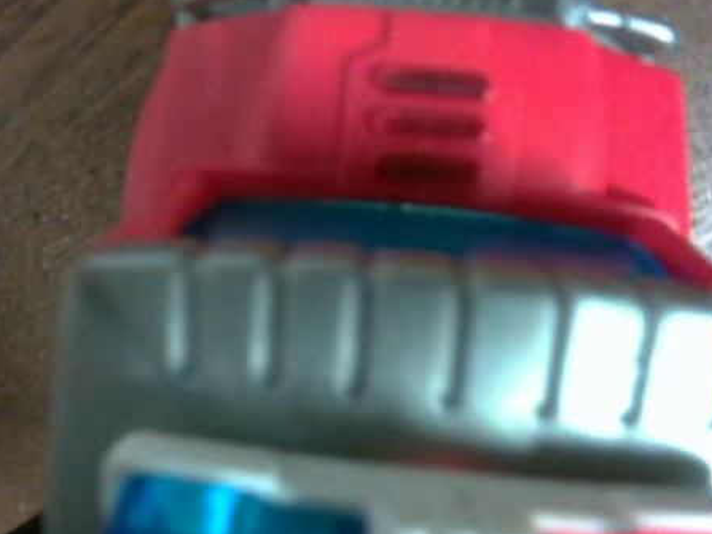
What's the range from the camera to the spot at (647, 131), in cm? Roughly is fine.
I'd say 6 cm.
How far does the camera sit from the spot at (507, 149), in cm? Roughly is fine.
About 6 cm from the camera.
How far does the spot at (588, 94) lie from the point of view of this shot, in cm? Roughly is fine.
The spot at (588, 94) sits about 6 cm away.
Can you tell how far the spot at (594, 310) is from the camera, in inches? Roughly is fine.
I'd say 2 in.
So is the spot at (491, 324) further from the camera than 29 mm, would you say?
yes
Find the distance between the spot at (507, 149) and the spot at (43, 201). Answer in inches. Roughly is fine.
They're about 3 in apart.
